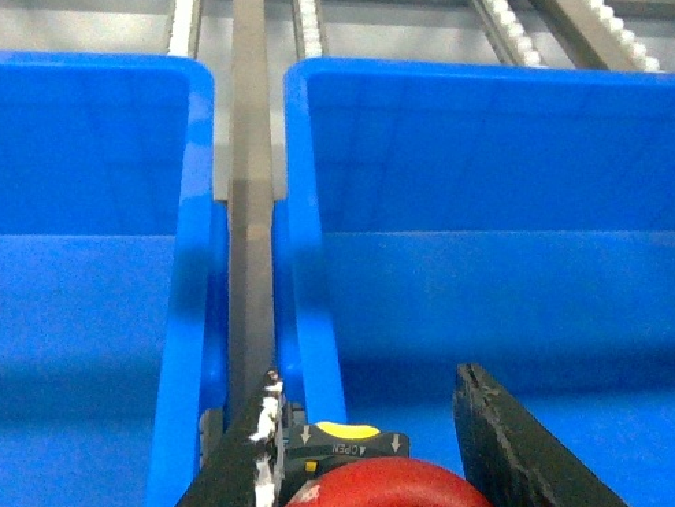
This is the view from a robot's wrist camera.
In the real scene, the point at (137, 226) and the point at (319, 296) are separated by ten inches, point to point.
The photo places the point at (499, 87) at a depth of fifteen inches.
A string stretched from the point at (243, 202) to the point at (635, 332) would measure fourteen inches.
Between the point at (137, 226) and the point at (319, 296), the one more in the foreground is the point at (319, 296).
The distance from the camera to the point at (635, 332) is eighteen inches.
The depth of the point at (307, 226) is eleven inches.
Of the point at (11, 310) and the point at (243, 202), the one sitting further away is the point at (243, 202).
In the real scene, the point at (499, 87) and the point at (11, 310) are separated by fifteen inches, point to point.
